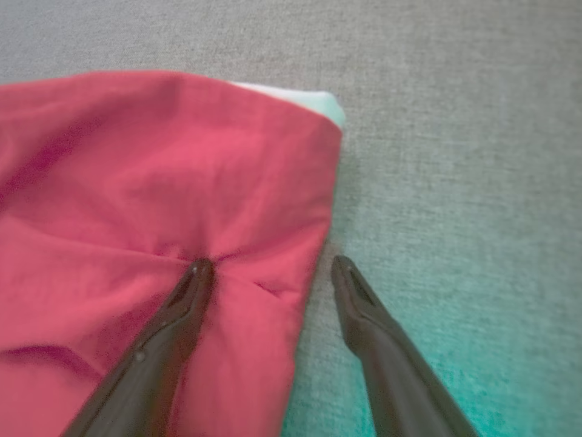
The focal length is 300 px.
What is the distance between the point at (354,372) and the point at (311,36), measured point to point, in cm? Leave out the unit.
14
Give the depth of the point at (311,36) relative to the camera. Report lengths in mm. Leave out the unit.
140
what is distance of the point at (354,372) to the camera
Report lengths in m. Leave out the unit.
0.09
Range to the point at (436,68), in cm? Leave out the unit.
12
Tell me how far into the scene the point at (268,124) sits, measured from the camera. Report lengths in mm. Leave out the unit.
89
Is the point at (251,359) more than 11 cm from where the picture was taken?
Nope.
